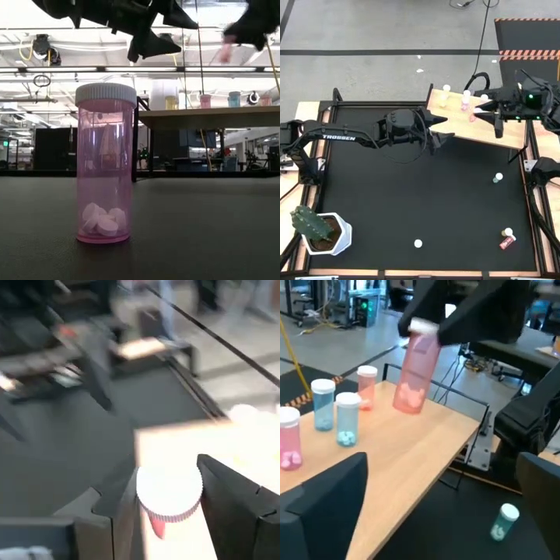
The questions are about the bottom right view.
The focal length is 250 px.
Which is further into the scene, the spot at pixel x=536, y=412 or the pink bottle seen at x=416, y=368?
spot at pixel x=536, y=412
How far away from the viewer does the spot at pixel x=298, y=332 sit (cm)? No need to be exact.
355
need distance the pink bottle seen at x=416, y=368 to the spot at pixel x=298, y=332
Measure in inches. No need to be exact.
156
